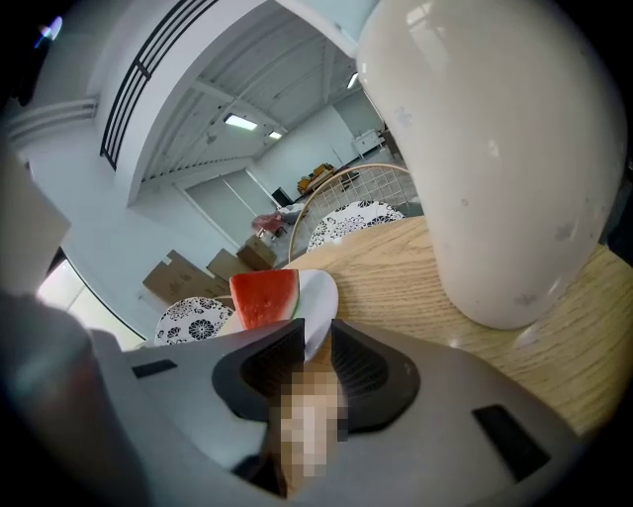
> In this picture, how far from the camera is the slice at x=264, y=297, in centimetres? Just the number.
13
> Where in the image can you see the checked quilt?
not visible
